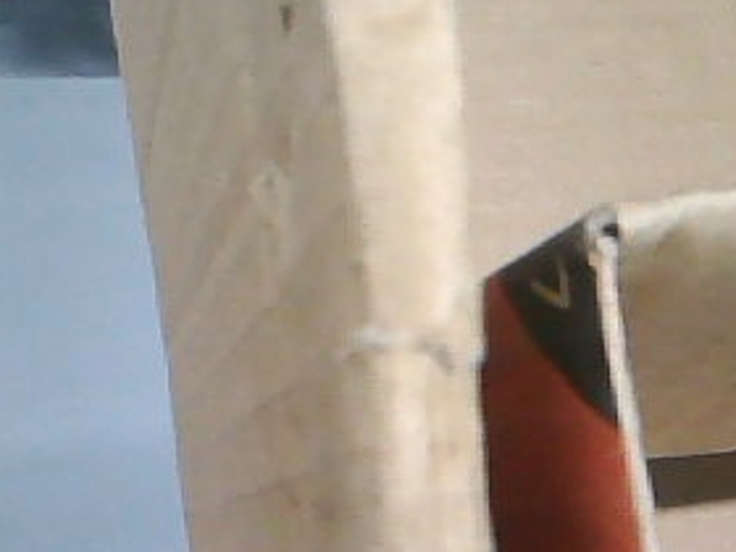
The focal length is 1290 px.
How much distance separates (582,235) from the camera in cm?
17.2

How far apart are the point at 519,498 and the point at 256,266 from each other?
6.4 cm

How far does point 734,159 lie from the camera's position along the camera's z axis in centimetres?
32.0

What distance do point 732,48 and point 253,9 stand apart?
249 mm

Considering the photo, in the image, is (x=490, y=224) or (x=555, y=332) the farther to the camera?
(x=490, y=224)

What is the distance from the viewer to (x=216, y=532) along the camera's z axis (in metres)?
0.16

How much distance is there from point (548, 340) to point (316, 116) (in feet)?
0.27

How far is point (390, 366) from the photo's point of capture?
3.54 inches

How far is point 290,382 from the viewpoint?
0.361ft

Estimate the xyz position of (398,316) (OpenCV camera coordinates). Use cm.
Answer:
(0.2, 0.3, 9.0)

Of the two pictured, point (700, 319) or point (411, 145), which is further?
point (700, 319)

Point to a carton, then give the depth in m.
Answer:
[303,177], 0.102 m

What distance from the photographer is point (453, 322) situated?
0.09m

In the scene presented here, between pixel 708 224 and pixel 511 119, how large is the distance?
0.455 feet

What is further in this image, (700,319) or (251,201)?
(700,319)

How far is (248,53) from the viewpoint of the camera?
116 mm

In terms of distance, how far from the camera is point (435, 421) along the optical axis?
90 millimetres

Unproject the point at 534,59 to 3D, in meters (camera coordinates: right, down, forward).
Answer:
(0.040, -0.052, 0.319)
